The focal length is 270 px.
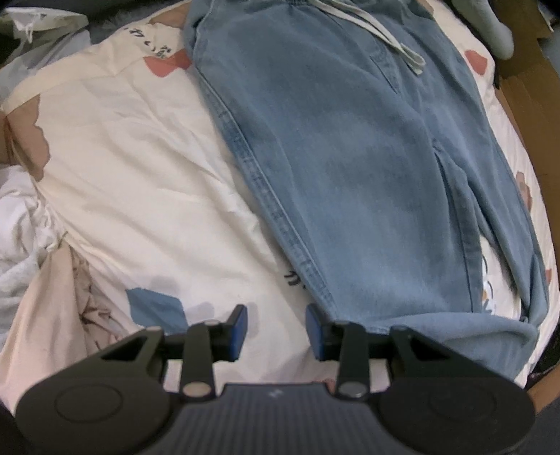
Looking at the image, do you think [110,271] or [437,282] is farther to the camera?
[437,282]

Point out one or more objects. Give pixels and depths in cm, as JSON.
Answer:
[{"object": "jeans", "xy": [350, 182], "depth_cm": 23.1}, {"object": "bed", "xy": [134, 182], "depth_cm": 19.4}]

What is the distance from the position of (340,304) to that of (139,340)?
0.175 m

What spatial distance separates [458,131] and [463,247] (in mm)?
165

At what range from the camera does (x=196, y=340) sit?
7.9 cm

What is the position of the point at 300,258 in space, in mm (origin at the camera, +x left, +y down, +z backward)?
(-15, 23, -198)

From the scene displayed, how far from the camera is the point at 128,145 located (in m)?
0.193

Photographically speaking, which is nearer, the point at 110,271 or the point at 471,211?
the point at 110,271

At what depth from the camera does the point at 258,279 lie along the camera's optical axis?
21.3 cm

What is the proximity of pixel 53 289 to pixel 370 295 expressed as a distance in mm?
264

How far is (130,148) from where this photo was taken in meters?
0.193

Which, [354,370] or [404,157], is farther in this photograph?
[404,157]

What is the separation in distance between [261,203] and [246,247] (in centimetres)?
3.8

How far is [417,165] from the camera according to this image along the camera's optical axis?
0.228 meters

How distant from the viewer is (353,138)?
228 millimetres

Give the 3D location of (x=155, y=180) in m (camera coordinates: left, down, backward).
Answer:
(0.101, -0.040, -0.200)

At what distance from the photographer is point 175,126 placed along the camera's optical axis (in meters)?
0.204

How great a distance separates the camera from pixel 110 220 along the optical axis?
7.26 inches
